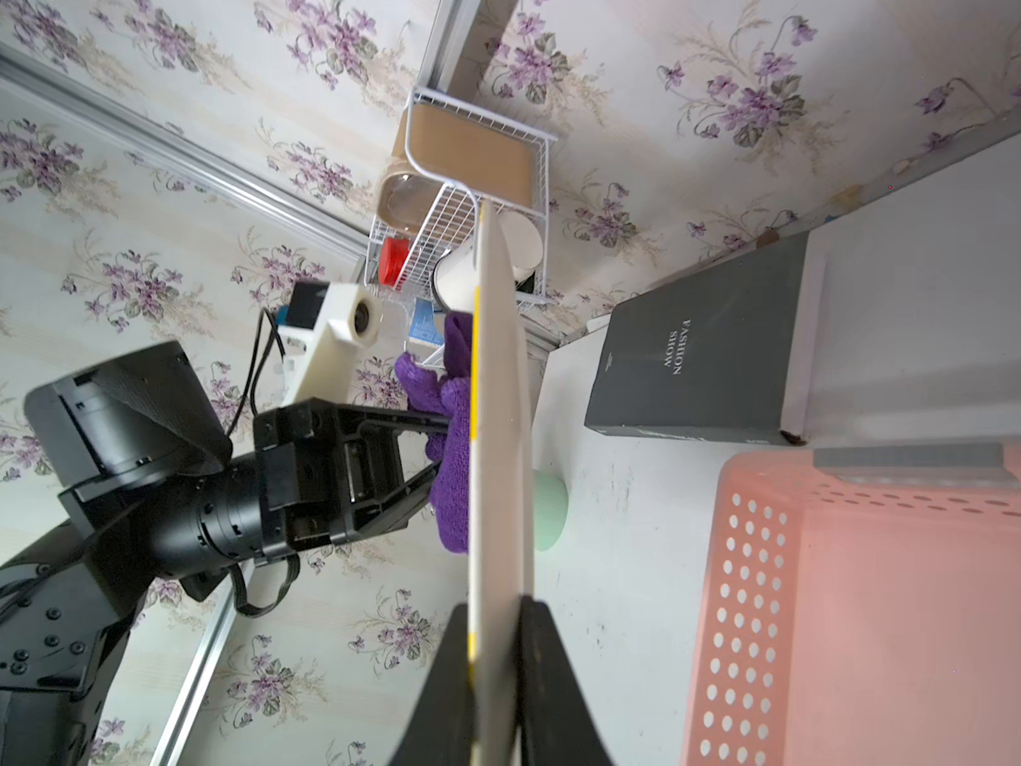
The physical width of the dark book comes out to 17.8 centimeters.
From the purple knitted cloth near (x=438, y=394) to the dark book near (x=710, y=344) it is 32.7 centimeters.
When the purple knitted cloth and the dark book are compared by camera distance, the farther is the dark book.
